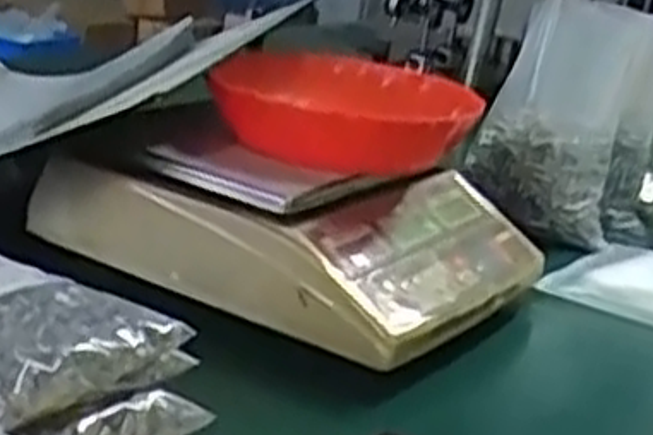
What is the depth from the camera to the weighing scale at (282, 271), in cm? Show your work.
Opposite edges: (68, 141), (503, 308)
Physical size across the line of sight ~ 37.4 cm
Size in pixels = sqrt((503 - 68)**2 + (308 - 141)**2) = 466 px
Focal length ~ 1140 px
Distance = focal length * physical size / size in pixels = 1140 * 37.4 / 466 = 91.5 cm
